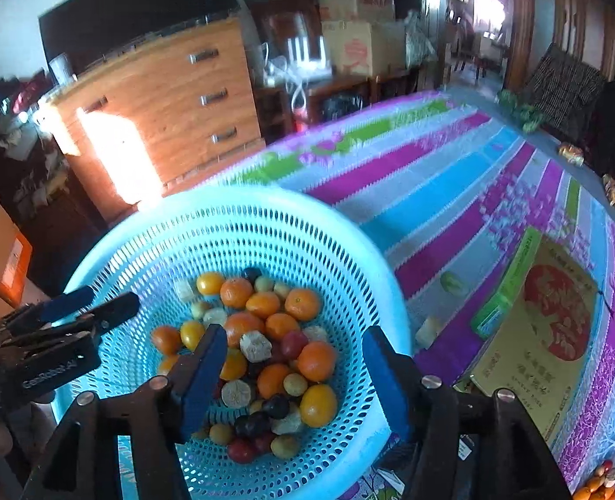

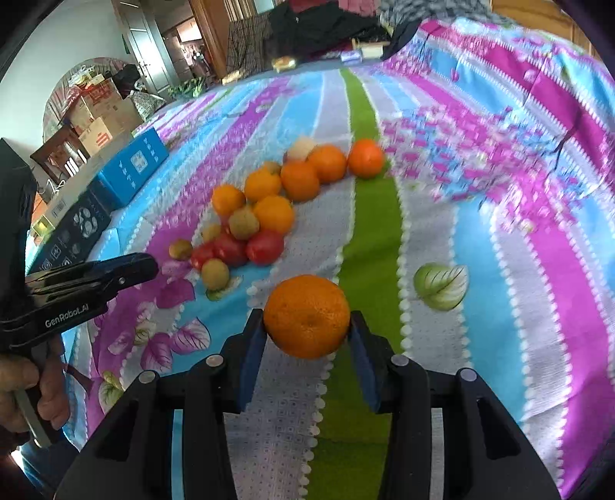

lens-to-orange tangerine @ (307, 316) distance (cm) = 10
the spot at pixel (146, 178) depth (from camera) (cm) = 36
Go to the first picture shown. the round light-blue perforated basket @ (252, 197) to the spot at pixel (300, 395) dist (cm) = 22
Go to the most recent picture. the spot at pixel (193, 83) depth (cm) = 81
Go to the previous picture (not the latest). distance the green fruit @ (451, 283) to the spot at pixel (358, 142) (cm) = 36
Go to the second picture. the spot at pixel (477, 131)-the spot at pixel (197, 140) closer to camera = spot at pixel (477, 131)
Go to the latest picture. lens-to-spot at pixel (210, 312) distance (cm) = 17
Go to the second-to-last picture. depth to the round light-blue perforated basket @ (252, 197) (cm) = 30
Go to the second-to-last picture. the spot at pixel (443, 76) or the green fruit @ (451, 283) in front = green fruit @ (451, 283)
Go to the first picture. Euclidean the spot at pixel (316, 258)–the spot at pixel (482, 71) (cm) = 482
